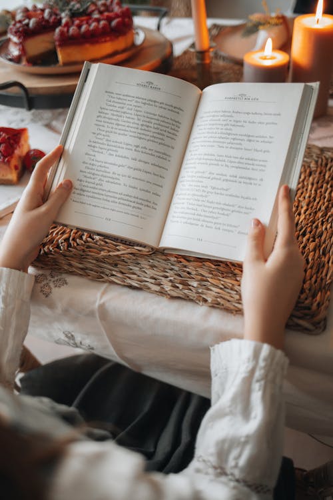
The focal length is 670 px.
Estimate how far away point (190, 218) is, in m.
0.760
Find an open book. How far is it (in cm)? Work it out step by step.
Position in the image: (180, 159)
Opposite edges: (54, 167), (302, 155)
Span in the image = √((302 - 54)² + (167 - 155)²) = 248 px
True span ≈ 29.1 cm
Distance = focal length · true span / span in the image = 670 · 29.1 / 248 = 78.6 cm
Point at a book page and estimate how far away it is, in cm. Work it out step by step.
Position in the image: (126, 152)
Opposite edges: (106, 233), (146, 72)
Span in the image = √((146 - 106)² + (233 - 72)²) = 166 px
True span ≈ 19.9 cm
Distance = focal length · true span / span in the image = 670 · 19.9 / 166 = 80.3 cm
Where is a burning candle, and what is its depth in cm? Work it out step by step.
Position in the image: (266, 65)
Opposite edges: (244, 69), (288, 61)
Span in the image = √((288 - 244)² + (69 - 61)²) = 45 px
True span ≈ 6.4 cm
Distance = focal length · true span / span in the image = 670 · 6.4 / 45 = 95.3 cm
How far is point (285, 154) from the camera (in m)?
0.743
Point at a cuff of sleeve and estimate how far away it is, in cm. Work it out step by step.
Position in the image: (249, 361)
Opposite edges: (210, 354), (287, 367)
Span in the image = √((287 - 210)² + (367 - 354)²) = 78 px
True span ≈ 7.7 cm
Distance = focal length · true span / span in the image = 670 · 7.7 / 78 = 66.1 cm
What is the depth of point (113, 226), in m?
0.774
